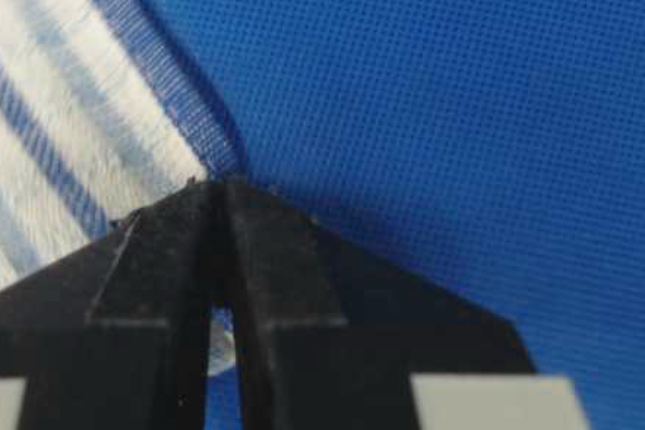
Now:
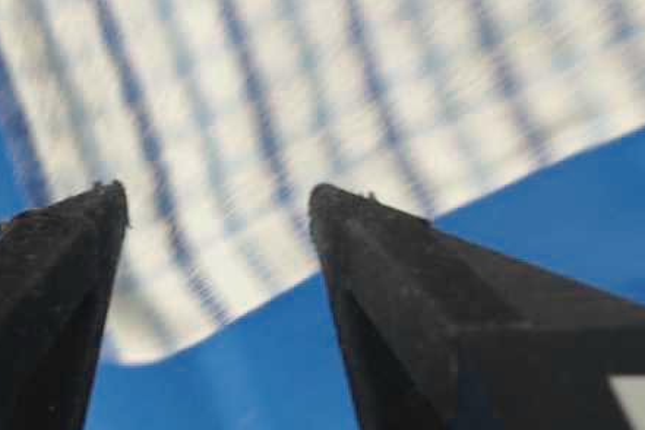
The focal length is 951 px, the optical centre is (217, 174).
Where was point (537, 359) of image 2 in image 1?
on the gripper
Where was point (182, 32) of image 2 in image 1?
out of view
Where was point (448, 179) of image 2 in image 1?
out of view
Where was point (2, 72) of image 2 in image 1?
out of view
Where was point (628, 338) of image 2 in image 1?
on the gripper
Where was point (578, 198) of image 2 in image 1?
out of view
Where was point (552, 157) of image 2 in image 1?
out of view
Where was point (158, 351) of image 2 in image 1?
out of view
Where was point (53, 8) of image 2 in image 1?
out of view
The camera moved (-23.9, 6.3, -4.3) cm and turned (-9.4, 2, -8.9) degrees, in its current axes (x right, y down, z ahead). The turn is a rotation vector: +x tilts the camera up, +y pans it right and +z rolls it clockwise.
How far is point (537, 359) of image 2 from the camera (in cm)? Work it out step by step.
Match in image 1: it moves with the camera, so can't triangulate
Estimated depth ≈ 8.0 cm
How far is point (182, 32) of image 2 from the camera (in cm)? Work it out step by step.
Match in image 1: out of view, so can't triangulate
Estimated depth ≈ 21.4 cm
